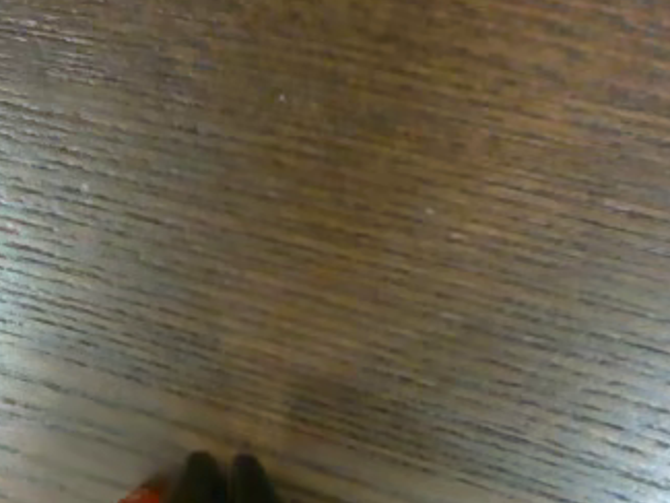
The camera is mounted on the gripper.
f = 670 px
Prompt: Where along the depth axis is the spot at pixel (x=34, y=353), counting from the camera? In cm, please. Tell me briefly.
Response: Around 10 centimeters.

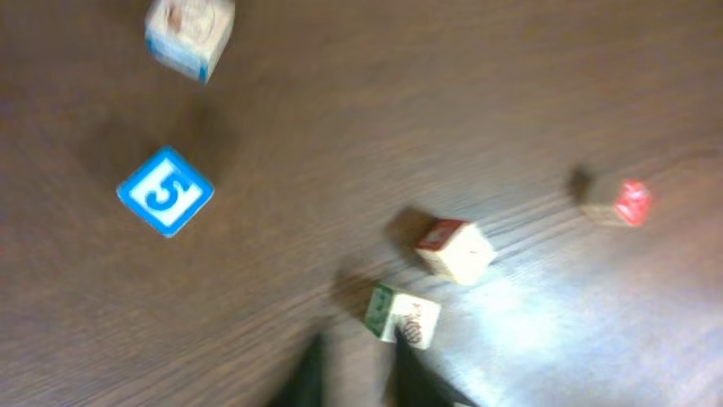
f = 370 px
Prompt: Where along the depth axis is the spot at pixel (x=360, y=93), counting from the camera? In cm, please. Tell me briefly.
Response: Around 24 centimeters.

